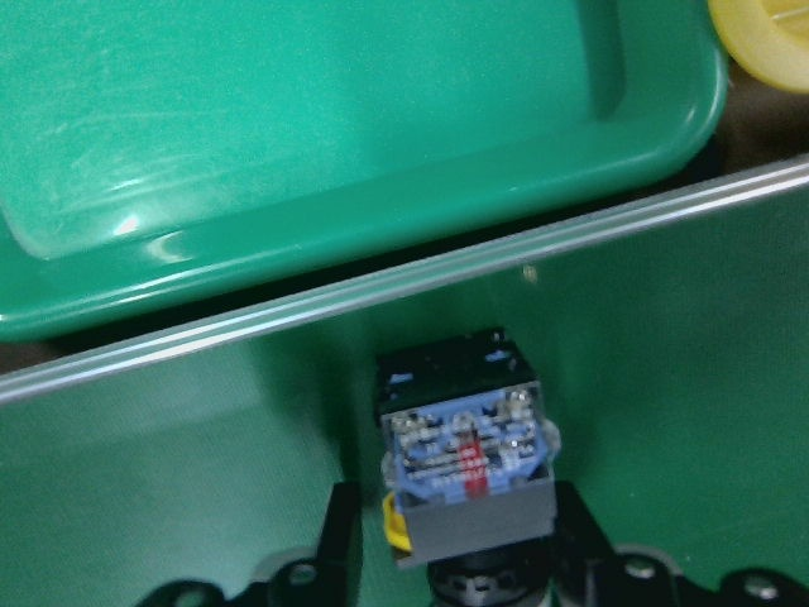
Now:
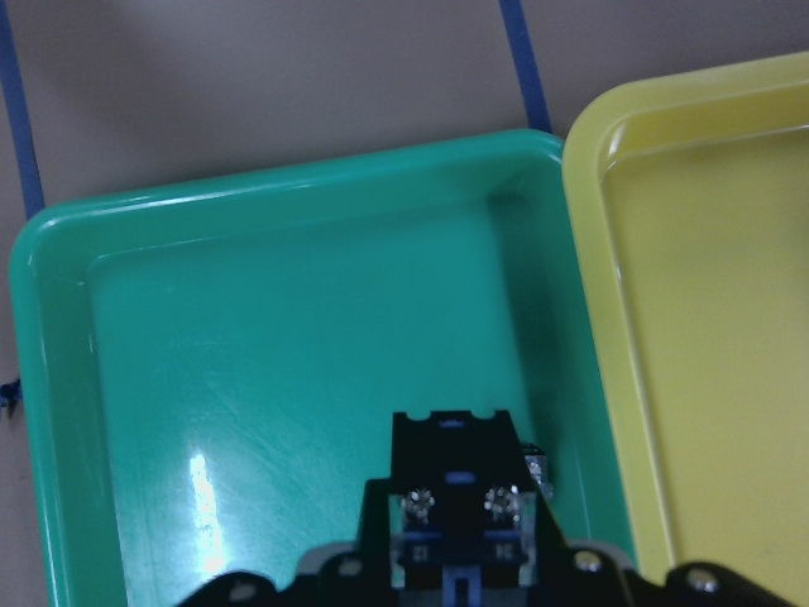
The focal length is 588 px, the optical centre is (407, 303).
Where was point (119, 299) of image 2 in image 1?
out of view
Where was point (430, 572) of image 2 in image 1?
moved
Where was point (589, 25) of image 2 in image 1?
out of view
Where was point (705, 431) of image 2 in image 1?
out of view
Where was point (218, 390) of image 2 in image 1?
out of view
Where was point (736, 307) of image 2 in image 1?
out of view
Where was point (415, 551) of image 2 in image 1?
moved
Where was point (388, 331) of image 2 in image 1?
out of view
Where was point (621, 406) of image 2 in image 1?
out of view
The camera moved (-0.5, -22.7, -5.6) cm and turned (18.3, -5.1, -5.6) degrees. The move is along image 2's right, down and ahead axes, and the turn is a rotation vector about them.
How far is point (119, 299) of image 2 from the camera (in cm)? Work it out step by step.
In image 1: out of view, so can't triangulate
Depth ≈ 27.0 cm
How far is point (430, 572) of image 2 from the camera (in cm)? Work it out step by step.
In image 1: it moved, so can't triangulate
Depth ≈ 11.7 cm
